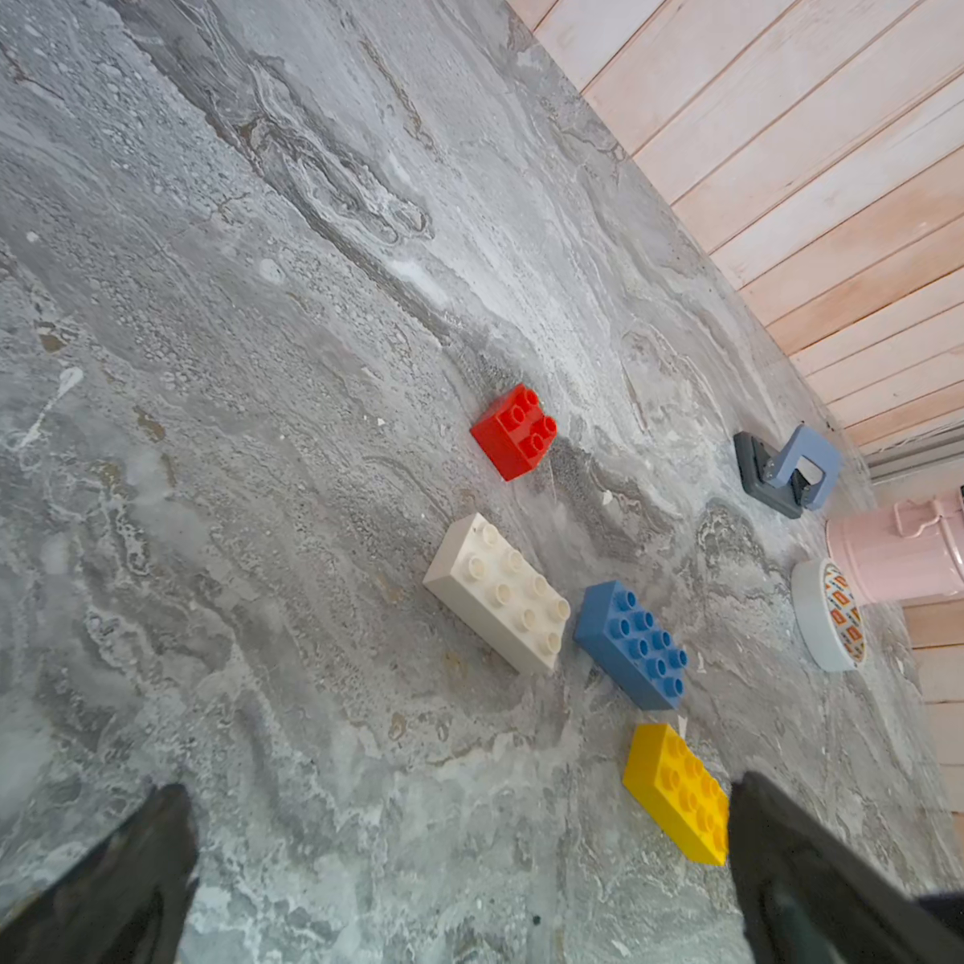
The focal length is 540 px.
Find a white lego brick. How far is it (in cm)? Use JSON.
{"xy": [484, 580], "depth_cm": 21.7}
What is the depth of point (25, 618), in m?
0.138
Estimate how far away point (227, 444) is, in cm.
18.6
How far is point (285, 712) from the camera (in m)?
0.172
